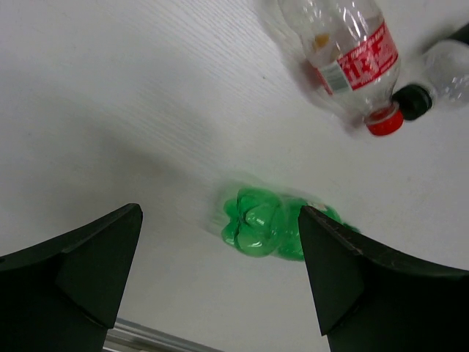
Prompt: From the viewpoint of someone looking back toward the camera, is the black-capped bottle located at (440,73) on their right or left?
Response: left

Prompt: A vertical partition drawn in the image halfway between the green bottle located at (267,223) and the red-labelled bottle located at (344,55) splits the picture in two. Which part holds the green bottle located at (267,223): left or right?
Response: left

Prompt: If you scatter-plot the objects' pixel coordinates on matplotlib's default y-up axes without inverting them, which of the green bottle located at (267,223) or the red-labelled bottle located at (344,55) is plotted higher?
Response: the green bottle

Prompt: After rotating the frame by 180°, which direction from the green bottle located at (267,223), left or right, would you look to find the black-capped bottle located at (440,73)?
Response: left

